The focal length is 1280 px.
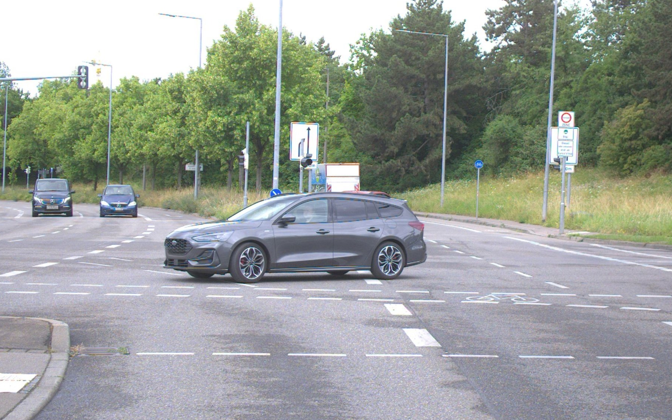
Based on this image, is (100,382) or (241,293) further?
(241,293)

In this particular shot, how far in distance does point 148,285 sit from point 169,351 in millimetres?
7787

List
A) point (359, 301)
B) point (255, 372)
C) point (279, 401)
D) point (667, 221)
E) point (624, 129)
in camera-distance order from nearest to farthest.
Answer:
point (279, 401)
point (255, 372)
point (359, 301)
point (667, 221)
point (624, 129)

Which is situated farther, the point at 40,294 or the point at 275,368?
the point at 40,294

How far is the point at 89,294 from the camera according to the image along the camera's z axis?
57.7 ft

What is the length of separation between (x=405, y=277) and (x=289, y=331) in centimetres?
853

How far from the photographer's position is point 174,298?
1732 centimetres

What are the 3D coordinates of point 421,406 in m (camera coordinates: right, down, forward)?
(0.61, 1.38, 9.03)

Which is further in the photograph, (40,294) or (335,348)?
(40,294)

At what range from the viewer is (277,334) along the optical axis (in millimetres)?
12963

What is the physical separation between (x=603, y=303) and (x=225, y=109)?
4610 centimetres

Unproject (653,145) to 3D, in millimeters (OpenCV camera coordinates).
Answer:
(17899, -3651, 72092)

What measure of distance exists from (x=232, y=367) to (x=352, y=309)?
5369 millimetres

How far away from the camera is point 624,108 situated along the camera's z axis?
7821 cm

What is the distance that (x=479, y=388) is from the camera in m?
9.63

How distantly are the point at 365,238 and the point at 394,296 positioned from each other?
10.2 feet

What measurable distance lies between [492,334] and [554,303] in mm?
4234

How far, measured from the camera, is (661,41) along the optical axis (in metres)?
70.9

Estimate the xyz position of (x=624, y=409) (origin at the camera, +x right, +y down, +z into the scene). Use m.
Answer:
(2.03, 1.39, 8.96)

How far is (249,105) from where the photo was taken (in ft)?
206

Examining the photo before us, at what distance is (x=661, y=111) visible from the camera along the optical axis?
71047mm

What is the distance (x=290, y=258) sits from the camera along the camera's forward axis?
20462 mm

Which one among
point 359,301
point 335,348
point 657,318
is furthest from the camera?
point 359,301
